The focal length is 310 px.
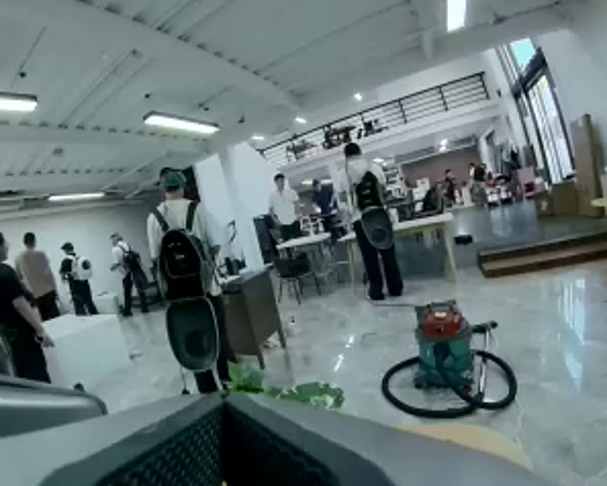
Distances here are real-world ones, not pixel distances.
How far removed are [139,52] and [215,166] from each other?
328.2 cm

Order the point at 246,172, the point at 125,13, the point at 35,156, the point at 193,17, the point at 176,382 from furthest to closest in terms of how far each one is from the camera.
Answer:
the point at 246,172 → the point at 35,156 → the point at 176,382 → the point at 193,17 → the point at 125,13

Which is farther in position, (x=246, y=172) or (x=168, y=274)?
(x=246, y=172)

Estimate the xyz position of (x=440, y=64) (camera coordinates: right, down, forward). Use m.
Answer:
(1.845, -2.257, 3.684)

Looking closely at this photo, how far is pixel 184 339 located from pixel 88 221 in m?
4.989

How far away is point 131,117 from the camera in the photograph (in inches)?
131.57

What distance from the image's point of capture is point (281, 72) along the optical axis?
139.02 inches

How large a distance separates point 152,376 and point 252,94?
366.1 centimetres

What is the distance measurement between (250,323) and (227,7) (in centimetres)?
257.2

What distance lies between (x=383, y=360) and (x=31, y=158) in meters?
5.011

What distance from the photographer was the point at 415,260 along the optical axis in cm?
458.5

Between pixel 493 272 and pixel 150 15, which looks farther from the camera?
pixel 493 272

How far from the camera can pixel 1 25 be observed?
1.150 m

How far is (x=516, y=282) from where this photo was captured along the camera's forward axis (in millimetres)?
3030

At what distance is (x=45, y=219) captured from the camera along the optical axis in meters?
4.474

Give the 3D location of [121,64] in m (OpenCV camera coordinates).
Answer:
(-1.576, -1.669, 2.258)

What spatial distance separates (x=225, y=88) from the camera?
11.457 feet

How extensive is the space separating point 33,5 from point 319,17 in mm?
2383

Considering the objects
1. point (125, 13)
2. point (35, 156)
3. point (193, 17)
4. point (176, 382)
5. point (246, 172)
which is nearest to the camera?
point (125, 13)

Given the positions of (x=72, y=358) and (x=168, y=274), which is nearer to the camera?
(x=168, y=274)

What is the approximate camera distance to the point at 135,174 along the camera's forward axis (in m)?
5.024

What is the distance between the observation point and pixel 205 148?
16.809 ft

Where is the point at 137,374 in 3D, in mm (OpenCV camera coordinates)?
(-1586, 1333, 2617)
